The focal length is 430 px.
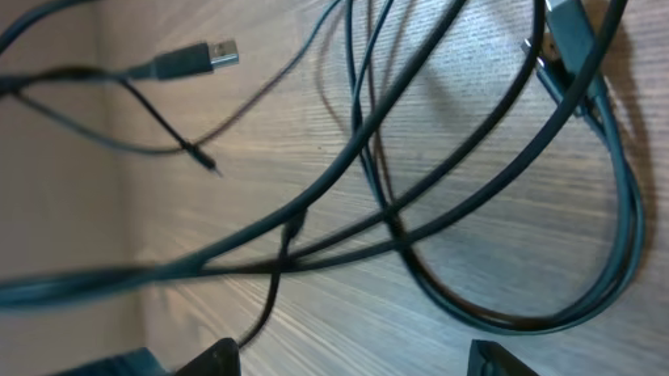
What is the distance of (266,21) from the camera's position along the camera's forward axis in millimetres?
318

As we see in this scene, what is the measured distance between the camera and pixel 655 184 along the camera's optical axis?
13.8cm

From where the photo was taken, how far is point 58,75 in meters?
0.73

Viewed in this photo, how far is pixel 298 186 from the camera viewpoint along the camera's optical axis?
0.32 m

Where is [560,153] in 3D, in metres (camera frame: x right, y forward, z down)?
(0.089, 0.162, -0.013)

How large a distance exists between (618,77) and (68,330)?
2.941ft

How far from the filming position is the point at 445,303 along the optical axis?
221mm

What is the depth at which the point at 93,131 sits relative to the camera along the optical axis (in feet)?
2.50

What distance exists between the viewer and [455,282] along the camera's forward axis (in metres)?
0.21

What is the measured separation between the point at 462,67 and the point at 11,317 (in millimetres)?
835

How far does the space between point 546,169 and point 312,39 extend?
0.565 ft

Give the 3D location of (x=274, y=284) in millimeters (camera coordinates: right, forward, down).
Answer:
(-52, 374, 85)

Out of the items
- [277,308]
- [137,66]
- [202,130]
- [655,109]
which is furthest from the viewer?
[137,66]

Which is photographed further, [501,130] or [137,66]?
[137,66]

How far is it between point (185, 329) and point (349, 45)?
523 mm

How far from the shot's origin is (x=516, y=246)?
0.18 m

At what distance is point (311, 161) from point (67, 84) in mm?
627

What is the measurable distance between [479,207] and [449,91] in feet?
0.19

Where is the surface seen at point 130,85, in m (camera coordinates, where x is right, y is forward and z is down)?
(-0.292, 0.633, -0.146)

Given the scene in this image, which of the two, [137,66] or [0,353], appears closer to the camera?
[137,66]

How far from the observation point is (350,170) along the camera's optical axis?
0.877 feet

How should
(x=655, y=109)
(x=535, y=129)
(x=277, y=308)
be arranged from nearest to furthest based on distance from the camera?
(x=655, y=109), (x=535, y=129), (x=277, y=308)

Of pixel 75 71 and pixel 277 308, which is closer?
pixel 277 308
